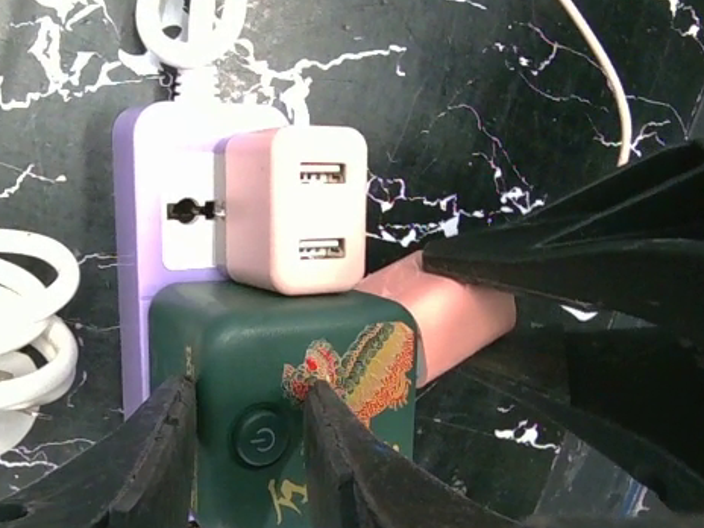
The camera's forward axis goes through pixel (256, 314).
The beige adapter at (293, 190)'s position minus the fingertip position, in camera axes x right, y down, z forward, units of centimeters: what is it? [1.1, -4.7, 0.4]
